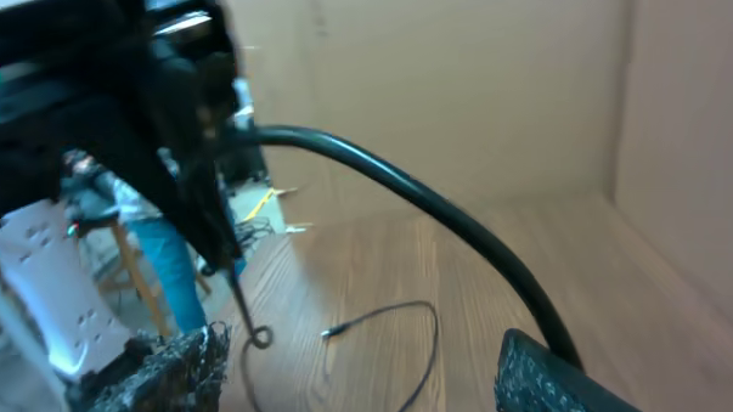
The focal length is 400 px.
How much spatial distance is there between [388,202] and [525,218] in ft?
1.022

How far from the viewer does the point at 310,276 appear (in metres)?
0.792

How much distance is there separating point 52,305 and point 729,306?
0.772 meters

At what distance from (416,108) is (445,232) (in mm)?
276

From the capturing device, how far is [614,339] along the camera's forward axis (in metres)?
0.523

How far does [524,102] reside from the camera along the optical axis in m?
0.833

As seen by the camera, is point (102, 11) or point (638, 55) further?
point (638, 55)

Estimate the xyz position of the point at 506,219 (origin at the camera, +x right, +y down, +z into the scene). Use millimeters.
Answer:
(302, 29, 852)

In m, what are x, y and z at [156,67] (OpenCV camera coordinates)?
(-0.076, -0.050, 0.141)

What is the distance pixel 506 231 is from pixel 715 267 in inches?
13.29

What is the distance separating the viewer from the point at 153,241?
3.798ft

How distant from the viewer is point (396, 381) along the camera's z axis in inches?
20.81

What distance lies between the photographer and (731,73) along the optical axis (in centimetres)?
46.7

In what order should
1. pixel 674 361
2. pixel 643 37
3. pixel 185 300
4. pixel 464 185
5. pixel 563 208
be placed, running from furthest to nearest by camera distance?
pixel 185 300 → pixel 464 185 → pixel 563 208 → pixel 643 37 → pixel 674 361

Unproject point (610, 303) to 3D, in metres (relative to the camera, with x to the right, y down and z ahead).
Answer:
(0.363, 0.144, 0.582)

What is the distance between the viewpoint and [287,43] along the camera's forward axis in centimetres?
82.3

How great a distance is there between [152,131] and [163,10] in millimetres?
48

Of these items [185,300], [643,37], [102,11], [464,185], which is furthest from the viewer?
[185,300]

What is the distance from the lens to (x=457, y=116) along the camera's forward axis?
85.8 cm

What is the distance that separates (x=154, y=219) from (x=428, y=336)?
906 millimetres

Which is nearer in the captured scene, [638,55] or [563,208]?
[638,55]

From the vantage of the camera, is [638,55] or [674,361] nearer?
[674,361]

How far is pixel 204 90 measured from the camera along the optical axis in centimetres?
18.6
